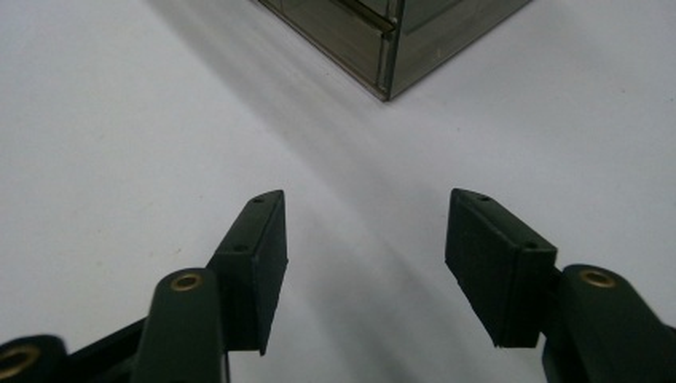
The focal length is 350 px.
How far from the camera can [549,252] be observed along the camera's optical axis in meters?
0.066

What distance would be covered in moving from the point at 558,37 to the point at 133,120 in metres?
0.220

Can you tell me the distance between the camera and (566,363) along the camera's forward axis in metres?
0.059

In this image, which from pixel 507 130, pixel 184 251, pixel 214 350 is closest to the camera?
pixel 214 350

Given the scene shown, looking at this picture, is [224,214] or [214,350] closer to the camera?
[214,350]

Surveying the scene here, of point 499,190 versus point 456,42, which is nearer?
point 499,190

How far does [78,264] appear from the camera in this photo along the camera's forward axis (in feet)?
0.423

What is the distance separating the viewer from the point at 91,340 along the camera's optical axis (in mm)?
116

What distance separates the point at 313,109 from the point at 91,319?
11.9cm

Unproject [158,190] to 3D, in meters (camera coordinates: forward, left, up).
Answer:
(0.143, 0.074, 0.000)

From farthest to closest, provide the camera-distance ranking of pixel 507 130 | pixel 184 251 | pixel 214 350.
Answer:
pixel 507 130 > pixel 184 251 > pixel 214 350

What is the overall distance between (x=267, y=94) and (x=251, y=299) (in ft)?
0.394

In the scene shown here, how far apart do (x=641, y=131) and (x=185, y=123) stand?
0.676ft

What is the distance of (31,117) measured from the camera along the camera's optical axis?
0.162 meters

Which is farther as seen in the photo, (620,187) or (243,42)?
(243,42)

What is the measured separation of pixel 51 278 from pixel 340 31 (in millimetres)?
151

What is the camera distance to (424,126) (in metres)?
0.156

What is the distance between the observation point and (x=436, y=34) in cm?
15.0

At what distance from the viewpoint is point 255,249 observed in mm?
68

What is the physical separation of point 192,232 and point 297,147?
5.5 cm

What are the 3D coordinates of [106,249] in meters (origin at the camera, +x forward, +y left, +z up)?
(0.132, 0.088, -0.022)

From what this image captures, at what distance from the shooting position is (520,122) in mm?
157

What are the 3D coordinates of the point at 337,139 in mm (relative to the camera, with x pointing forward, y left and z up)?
(153, 0, 23)
